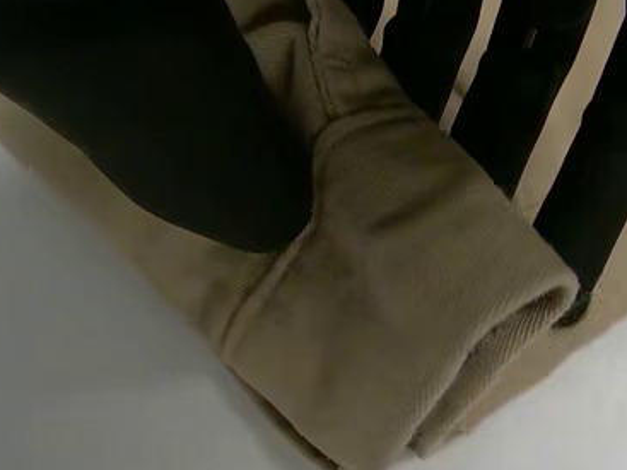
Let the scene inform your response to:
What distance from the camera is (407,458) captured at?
0.495 feet

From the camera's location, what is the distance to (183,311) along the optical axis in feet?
0.442

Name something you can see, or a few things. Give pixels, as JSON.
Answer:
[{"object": "cloth", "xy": [392, 279]}]

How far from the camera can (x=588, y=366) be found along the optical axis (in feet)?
0.623

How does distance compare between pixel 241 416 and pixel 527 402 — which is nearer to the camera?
pixel 241 416

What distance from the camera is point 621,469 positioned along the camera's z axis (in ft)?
0.595

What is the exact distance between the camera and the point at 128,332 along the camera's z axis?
13.2 cm

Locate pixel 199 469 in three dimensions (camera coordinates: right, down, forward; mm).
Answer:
(-22, 45, 128)

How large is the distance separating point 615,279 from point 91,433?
0.537ft

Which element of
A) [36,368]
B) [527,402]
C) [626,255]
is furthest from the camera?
[626,255]

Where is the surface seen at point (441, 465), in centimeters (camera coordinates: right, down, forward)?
(3.0, 5.5, 15.5)

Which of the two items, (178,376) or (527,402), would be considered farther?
(527,402)

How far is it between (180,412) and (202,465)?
1.1 centimetres

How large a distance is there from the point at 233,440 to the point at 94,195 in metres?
0.056

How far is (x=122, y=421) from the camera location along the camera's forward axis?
0.411 ft

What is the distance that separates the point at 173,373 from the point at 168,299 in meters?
0.015

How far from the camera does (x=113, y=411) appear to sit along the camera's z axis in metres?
0.125

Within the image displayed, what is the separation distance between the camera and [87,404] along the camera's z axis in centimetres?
12.4
